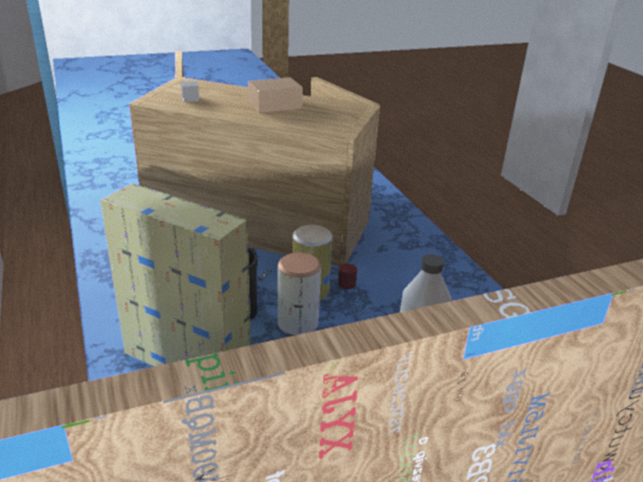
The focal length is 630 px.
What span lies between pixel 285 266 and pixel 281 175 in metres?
0.230

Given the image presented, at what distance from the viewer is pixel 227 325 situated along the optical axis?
82.6 cm

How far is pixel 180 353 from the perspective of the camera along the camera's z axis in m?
0.890

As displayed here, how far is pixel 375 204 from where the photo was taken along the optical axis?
4.627 ft

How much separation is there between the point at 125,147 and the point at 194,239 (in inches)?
37.31

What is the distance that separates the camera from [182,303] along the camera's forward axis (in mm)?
836

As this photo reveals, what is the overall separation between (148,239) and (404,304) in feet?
1.161

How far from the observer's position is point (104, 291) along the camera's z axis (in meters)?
1.092

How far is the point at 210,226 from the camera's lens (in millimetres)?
774

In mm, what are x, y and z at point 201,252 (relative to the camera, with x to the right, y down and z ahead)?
(-147, 15, 773)

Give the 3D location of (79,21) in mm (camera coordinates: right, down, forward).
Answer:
(-849, -773, 2230)

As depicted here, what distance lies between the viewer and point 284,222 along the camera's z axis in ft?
3.862

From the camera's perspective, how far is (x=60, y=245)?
8.969ft

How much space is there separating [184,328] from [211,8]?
71.68 inches

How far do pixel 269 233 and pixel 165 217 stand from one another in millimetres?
421

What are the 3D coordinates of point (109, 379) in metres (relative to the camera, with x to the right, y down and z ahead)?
(-0.083, 0.054, 0.247)

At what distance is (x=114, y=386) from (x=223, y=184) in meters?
0.953

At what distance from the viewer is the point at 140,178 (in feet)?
4.057
